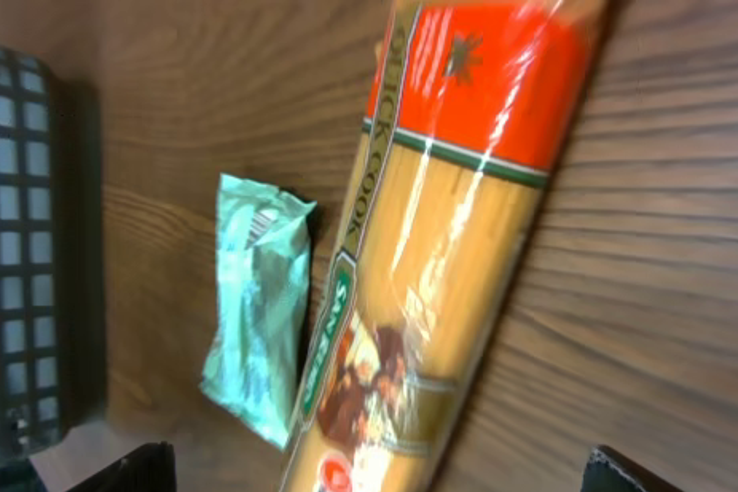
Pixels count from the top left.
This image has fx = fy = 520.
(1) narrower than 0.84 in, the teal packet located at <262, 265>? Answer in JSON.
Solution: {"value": false}
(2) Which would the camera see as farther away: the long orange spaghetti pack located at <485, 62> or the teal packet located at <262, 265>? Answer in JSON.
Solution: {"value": "teal packet"}
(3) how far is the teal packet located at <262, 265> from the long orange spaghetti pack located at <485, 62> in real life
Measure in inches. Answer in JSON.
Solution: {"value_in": 5.7}
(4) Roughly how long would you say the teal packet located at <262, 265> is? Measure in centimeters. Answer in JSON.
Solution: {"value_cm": 12.7}
